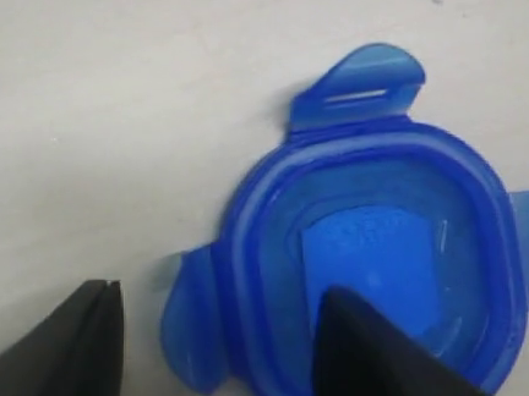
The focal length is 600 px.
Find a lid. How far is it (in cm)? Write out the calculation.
Position in the image: (372, 203)
Edges: (246, 177), (501, 383)
Size in the image = sqrt((501 - 246)**2 + (383 - 177)**2) = 328 px
Physical size ~ 8.6 cm
Distance from the camera = focal length * physical size / size in the image = 600 * 8.6 / 328 = 15.7 cm
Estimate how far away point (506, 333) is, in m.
0.160
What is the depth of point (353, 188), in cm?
15.9
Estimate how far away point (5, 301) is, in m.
0.146
